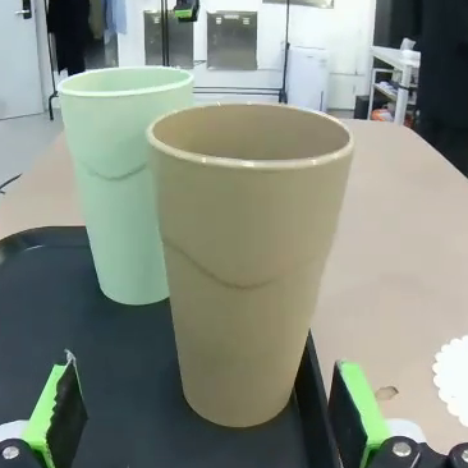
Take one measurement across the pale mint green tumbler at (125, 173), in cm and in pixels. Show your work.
Physical size: about 16.9 cm
Endpoints: (125, 68), (125, 303)
Size in the image = 303 - 68 = 235 px
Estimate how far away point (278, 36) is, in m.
3.594
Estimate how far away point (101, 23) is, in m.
3.316
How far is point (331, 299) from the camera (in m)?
0.342
